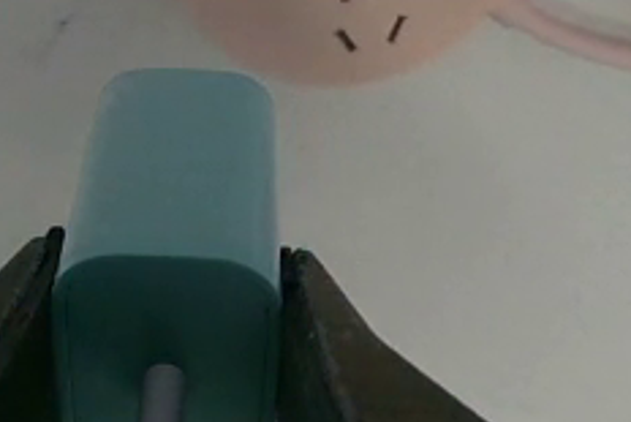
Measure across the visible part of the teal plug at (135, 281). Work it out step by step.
Real span ≈ 2.6 cm
Endpoints: (58, 281), (278, 281)
Span in pixels = 278 - 58 = 220 px
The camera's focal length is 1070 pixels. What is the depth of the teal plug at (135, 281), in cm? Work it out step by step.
Depth = focal length * real span / span in pixels = 1070 * 2.6 / 220 = 12.6 cm
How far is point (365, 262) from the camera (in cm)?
33.8
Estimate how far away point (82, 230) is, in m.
0.131
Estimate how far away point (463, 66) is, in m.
0.313
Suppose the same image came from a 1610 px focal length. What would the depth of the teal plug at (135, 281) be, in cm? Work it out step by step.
Depth = focal length * real span / span in pixels = 1610 * 2.6 / 220 = 19.0 cm
